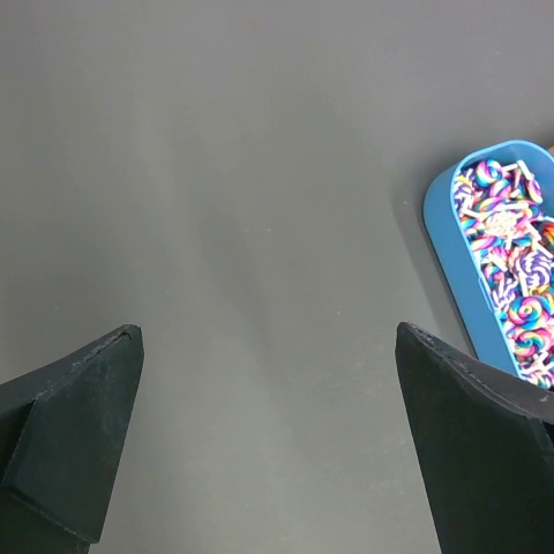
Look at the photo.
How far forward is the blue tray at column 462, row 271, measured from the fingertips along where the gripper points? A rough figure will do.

approx. 0.13m

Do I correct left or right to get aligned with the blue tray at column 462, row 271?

right

